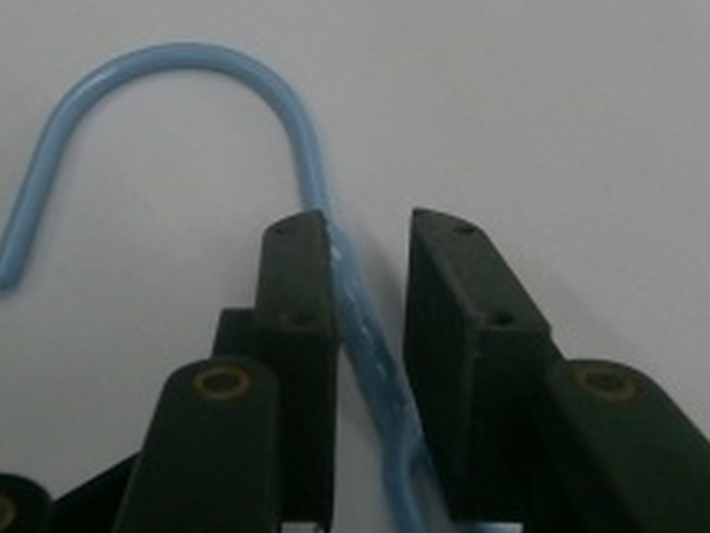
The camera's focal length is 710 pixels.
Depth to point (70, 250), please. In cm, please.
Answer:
12 centimeters
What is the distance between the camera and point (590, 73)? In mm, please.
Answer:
135 millimeters
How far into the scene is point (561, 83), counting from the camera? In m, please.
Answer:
0.13 meters
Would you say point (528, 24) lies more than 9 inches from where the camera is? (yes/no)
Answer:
No
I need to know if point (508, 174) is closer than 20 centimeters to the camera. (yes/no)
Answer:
Yes
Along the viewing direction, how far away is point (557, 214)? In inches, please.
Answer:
5 inches
